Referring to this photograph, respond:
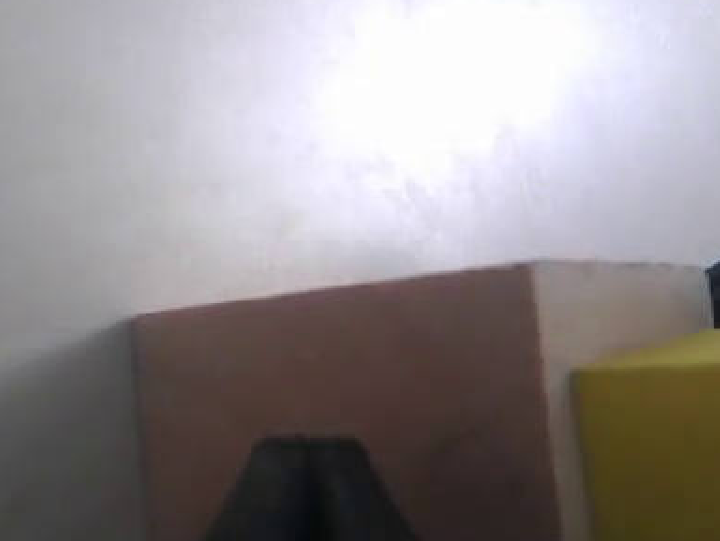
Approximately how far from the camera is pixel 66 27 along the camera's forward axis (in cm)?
16.5

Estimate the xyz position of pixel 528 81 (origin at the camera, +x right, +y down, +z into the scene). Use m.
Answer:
(0.059, -0.066, 0.327)

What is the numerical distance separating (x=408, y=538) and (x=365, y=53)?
0.17 m

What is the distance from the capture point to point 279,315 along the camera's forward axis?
0.459ft

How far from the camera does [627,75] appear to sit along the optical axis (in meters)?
0.41

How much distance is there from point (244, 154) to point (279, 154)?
1.2 centimetres

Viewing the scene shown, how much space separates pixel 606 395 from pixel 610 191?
0.28 meters

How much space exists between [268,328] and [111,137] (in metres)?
0.06

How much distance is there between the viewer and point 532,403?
113mm

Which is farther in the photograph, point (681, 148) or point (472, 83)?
point (681, 148)

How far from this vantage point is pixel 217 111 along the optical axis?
0.20 metres

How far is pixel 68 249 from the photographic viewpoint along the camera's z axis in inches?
6.27

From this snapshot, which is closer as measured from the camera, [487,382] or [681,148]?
[487,382]

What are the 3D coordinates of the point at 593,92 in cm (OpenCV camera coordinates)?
(9.4, -7.2, 37.8)

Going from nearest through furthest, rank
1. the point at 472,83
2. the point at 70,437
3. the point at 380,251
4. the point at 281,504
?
the point at 281,504
the point at 70,437
the point at 380,251
the point at 472,83

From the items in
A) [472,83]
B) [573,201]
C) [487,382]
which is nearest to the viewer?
[487,382]

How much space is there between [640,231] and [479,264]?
146mm

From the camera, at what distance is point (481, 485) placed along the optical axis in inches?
4.55

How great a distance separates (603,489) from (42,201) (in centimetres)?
10.1

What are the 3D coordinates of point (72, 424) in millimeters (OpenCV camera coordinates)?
(-49, 26, 155)

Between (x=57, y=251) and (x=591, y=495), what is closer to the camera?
(x=591, y=495)

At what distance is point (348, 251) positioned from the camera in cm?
22.7

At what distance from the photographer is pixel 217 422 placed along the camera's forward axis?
0.15 meters
